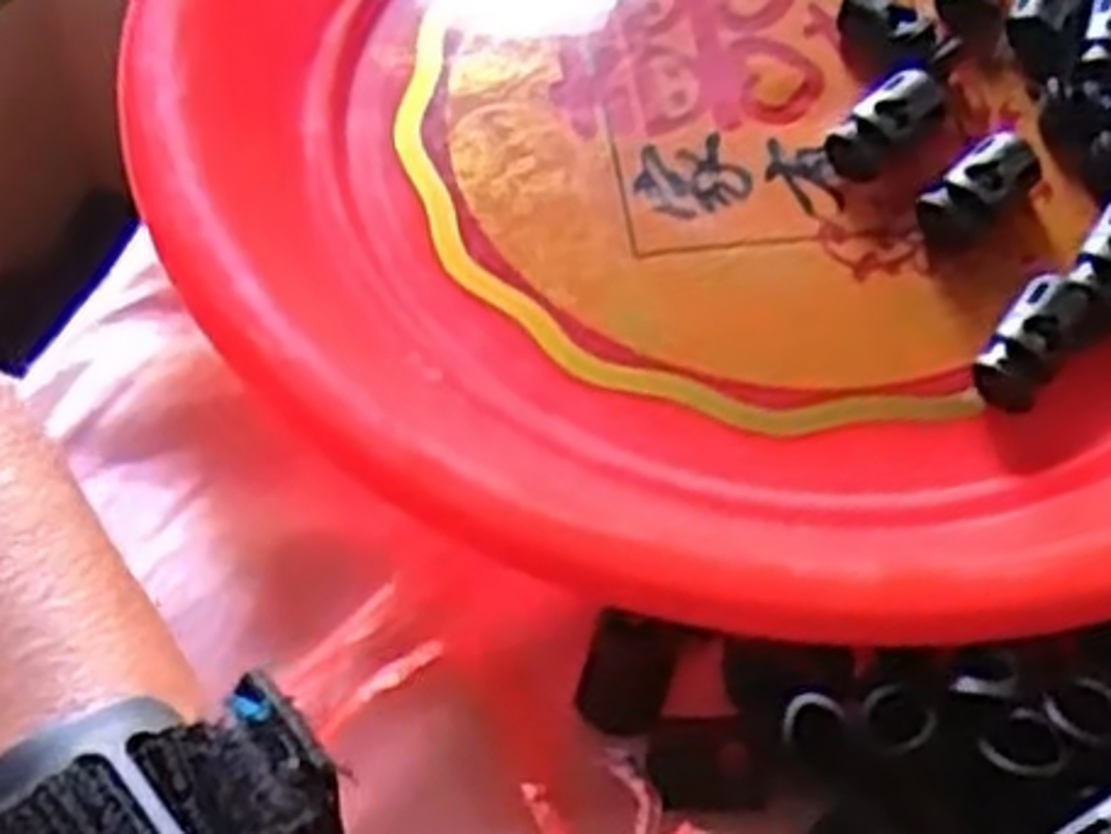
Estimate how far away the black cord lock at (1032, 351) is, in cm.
30.0
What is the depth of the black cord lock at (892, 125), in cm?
32.8
